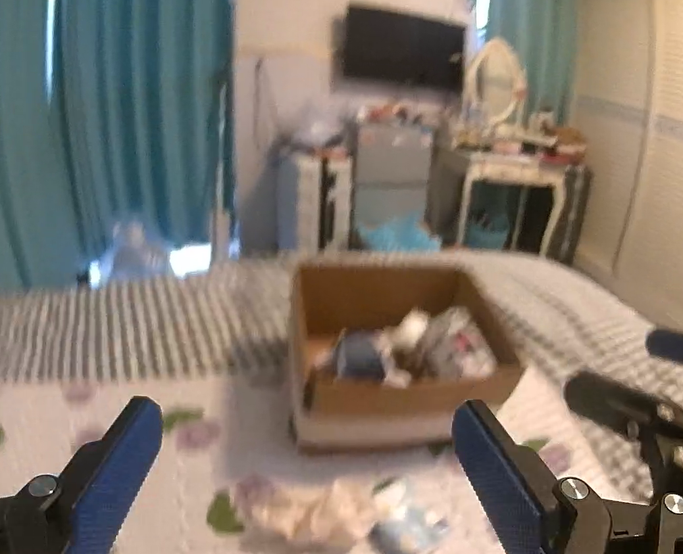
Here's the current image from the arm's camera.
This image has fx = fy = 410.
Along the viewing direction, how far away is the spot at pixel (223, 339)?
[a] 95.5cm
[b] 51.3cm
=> b
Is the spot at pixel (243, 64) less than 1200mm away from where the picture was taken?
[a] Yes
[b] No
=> b
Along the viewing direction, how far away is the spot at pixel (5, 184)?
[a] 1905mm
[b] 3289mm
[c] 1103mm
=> c
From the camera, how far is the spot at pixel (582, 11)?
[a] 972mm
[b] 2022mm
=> b
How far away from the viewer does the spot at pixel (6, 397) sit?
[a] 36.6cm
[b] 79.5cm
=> a
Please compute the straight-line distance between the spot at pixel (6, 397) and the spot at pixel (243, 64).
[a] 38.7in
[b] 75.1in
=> b
